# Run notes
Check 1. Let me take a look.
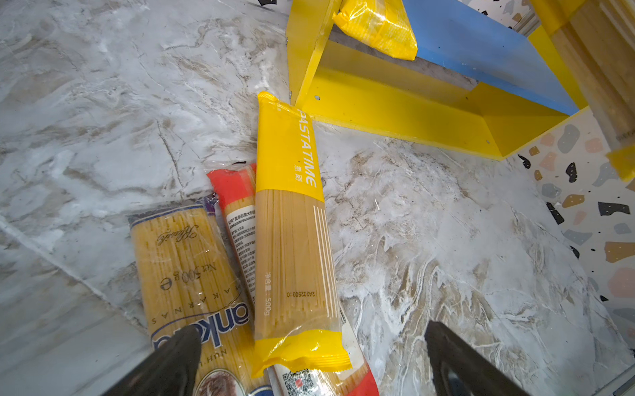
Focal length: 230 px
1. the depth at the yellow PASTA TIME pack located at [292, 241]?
22.1 centimeters
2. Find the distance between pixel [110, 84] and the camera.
27.6 centimeters
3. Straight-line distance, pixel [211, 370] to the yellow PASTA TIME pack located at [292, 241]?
11.4 centimeters
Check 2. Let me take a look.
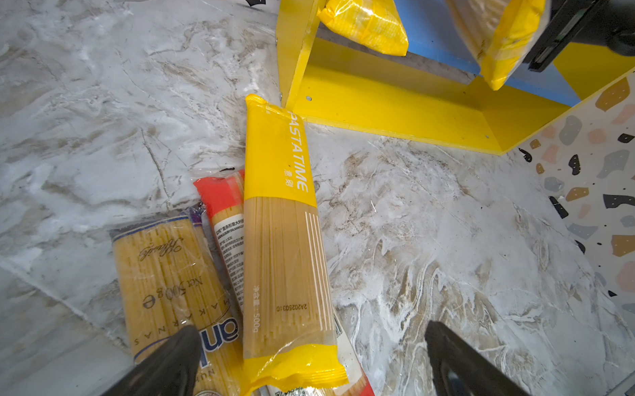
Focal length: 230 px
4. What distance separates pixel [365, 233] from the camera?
31.0 centimeters
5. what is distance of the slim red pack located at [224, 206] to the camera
23.3 centimeters
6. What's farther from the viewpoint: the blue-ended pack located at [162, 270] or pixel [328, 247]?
pixel [328, 247]
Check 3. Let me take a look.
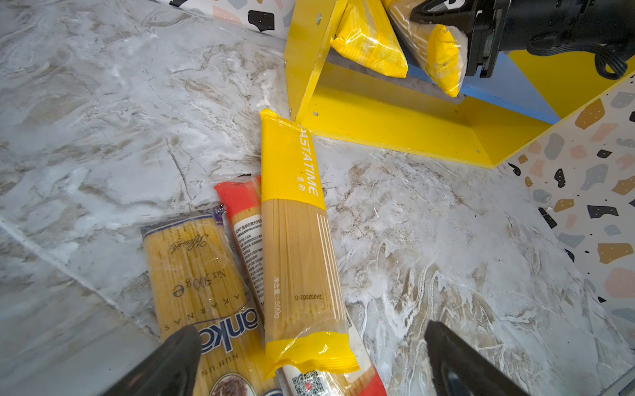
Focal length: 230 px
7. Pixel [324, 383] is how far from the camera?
19.9 centimeters
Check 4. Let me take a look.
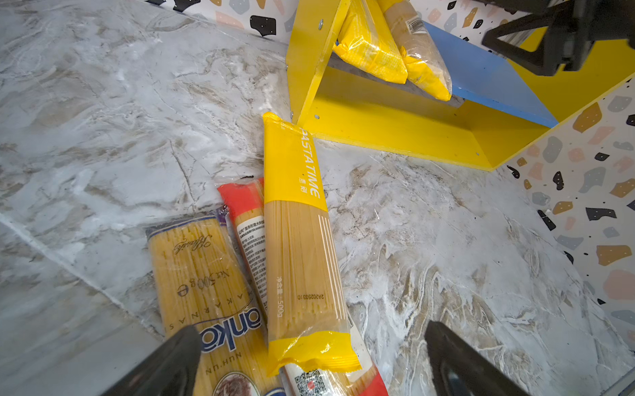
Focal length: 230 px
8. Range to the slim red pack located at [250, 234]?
24.8 centimeters
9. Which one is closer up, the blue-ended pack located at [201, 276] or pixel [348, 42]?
the blue-ended pack located at [201, 276]
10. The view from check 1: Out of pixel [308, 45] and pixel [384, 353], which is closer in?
pixel [384, 353]
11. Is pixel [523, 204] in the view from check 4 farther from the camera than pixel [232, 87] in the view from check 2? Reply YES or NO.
YES
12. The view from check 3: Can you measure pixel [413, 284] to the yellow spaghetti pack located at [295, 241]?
19.3 centimeters
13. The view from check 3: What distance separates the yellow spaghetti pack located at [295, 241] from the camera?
23.2 centimeters
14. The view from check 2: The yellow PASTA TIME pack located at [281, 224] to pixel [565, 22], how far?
31.1 centimeters
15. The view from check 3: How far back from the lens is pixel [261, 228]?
25.0 centimeters
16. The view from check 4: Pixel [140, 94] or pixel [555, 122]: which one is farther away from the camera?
pixel [555, 122]
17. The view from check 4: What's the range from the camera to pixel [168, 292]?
19.5 centimeters
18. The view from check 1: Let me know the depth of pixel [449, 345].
7.6 centimeters
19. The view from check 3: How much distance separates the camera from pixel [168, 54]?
36.4 centimeters
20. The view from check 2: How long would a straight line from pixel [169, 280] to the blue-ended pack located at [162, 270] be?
1.1 centimeters
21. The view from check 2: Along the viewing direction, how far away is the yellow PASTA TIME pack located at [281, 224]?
22.3 centimeters
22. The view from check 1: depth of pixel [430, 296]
31.2 centimeters
